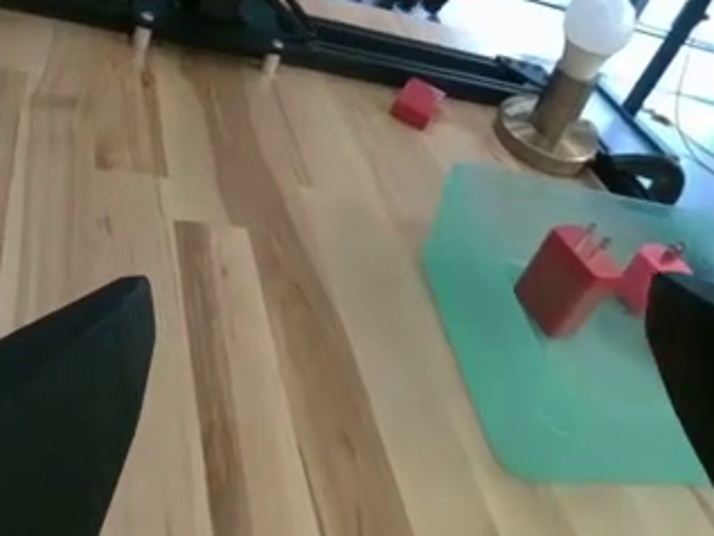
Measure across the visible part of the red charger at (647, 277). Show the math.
Physical size ≈ 5.5 cm
Edge pixels: (622, 300), (681, 247)
Size in pixels = √((681 - 622)² + (300 - 247)²) = 79 px
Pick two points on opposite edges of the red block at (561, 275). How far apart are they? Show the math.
Physical size ≈ 4.8 cm
Edge pixels: (537, 254), (596, 306)
Size in pixels = √((596 - 537)² + (306 - 254)²) = 79 px
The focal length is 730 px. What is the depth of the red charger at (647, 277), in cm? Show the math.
Depth = focal length × physical size / size in pixels = 730 × 5.5 / 79 = 50.8 cm
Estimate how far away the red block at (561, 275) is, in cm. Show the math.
Depth = focal length × physical size / size in pixels = 730 × 4.8 / 79 = 44.4 cm
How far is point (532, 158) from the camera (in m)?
0.65
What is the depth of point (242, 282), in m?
0.40
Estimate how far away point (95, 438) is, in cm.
8.6
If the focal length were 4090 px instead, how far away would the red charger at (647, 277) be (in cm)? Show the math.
Depth = focal length × physical size / size in pixels = 4090 × 5.5 / 79 = 284.7 cm
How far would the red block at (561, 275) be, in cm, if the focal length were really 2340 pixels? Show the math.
Depth = focal length × physical size / size in pixels = 2340 × 4.8 / 79 = 142.2 cm
